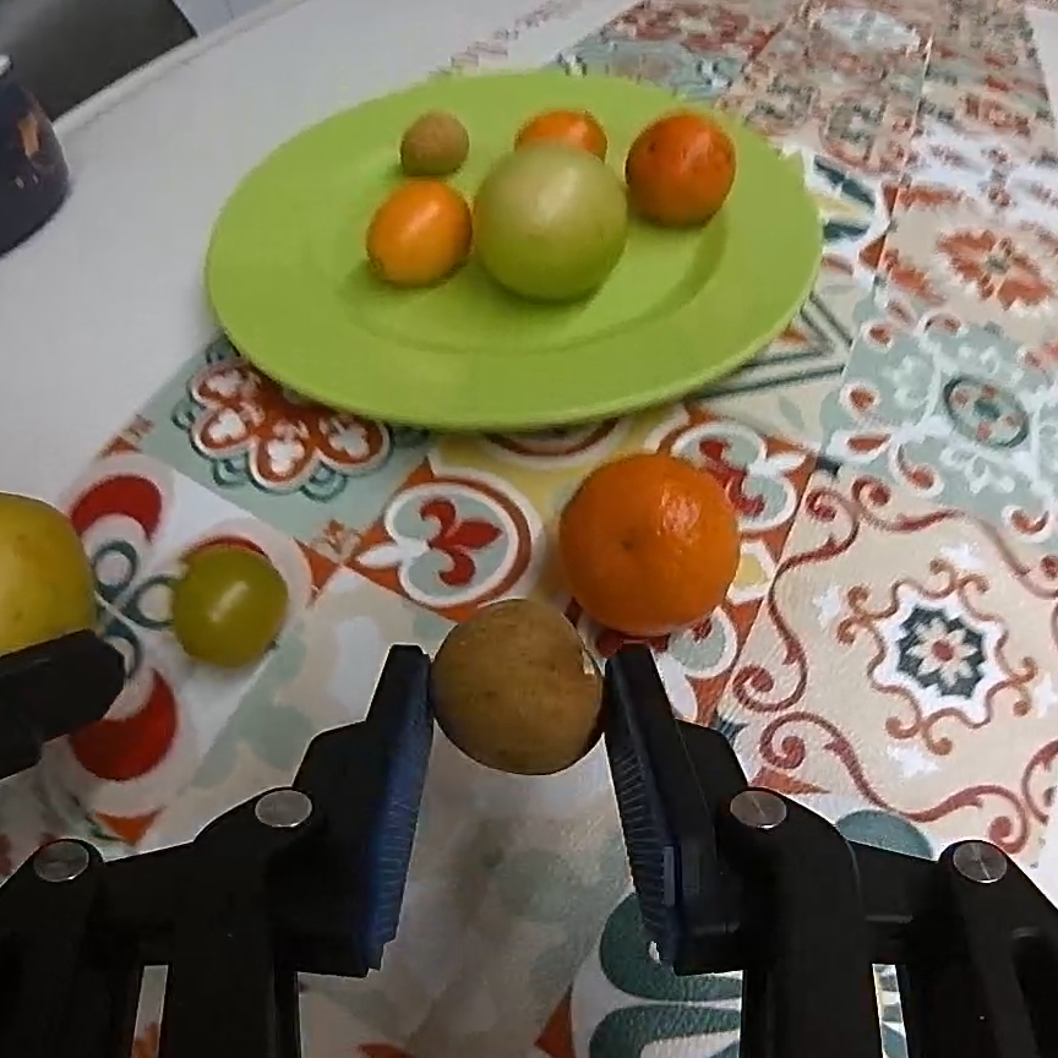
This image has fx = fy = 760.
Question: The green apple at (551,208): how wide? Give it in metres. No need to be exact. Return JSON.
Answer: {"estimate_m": 0.05}

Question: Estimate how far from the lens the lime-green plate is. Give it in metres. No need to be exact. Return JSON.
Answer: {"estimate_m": 0.23}

